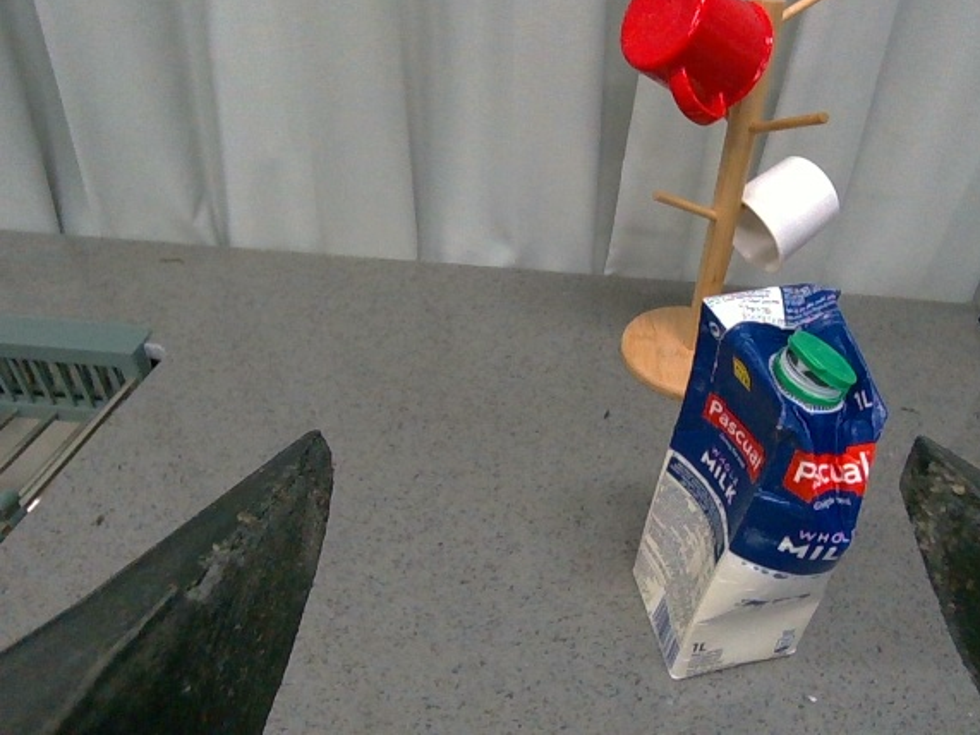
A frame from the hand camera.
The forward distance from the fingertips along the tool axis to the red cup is 35 cm.
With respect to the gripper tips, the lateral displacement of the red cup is 8 cm to the right.
